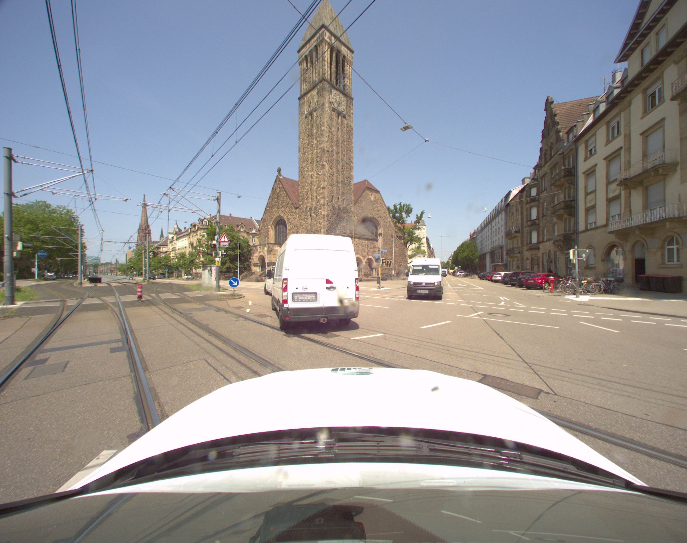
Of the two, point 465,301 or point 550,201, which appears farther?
point 550,201

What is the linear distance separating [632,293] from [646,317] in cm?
989

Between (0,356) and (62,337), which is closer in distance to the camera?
(0,356)

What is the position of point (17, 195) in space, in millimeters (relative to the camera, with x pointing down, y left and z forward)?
(-3515, 15769, 12270)

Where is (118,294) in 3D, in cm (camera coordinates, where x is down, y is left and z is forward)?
(185, 1737, 1946)

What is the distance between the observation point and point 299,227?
46.1 metres

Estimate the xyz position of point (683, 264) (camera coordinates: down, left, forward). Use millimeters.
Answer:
(-343, -20507, 15742)

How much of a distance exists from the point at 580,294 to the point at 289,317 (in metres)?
20.0

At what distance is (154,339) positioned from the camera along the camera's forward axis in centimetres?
601

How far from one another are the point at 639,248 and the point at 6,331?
114 feet

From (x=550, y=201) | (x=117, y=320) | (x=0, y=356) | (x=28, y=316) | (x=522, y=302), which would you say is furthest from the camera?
(x=550, y=201)

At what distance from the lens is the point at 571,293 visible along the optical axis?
18091 mm

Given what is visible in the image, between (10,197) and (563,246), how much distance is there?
45.7 meters

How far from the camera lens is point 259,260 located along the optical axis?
4979 cm

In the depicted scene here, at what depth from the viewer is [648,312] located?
10198mm

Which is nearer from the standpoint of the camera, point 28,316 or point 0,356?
point 0,356

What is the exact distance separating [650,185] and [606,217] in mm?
5058

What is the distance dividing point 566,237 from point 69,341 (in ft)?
127

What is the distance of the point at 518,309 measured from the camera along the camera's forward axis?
10916mm

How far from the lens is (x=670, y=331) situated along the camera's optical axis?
268 inches

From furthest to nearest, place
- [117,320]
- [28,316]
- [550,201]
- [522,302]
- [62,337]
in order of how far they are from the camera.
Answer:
[550,201], [522,302], [28,316], [117,320], [62,337]

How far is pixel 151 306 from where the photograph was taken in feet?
39.4

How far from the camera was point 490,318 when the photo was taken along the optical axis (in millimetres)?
8582
